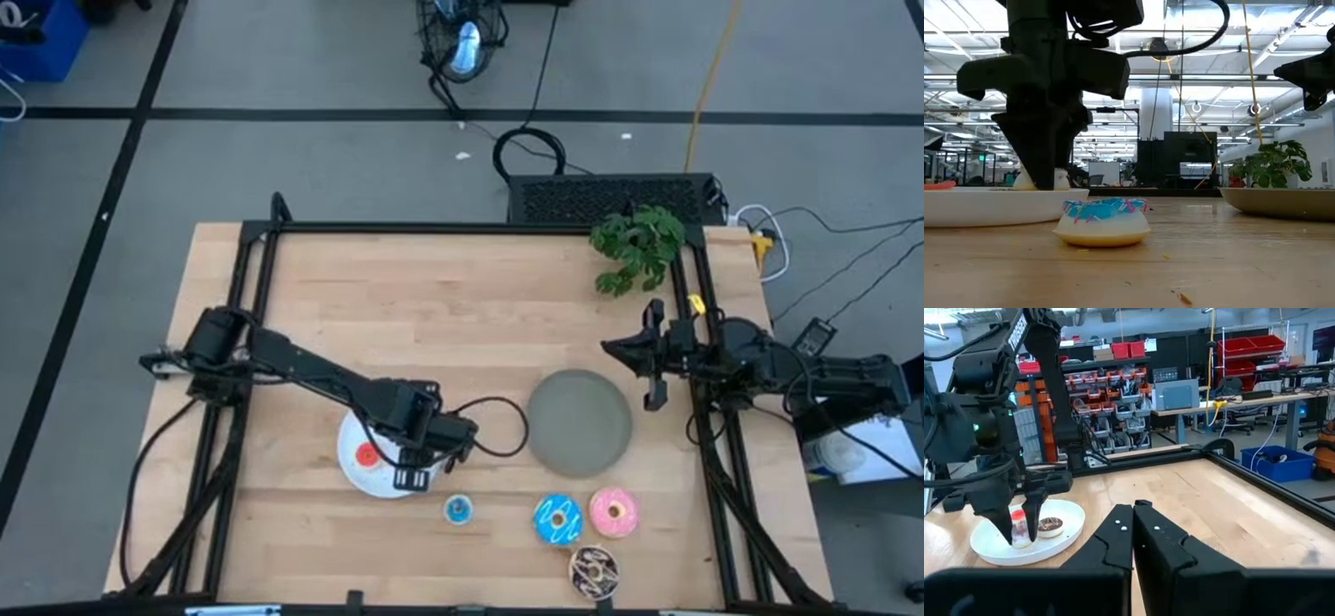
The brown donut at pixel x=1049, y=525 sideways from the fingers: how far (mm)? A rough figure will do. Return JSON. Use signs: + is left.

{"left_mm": 102}

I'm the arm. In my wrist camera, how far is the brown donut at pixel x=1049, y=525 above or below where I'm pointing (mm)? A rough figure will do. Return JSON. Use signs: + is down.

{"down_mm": 210}

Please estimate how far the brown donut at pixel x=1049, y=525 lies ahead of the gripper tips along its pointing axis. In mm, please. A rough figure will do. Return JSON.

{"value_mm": 307}

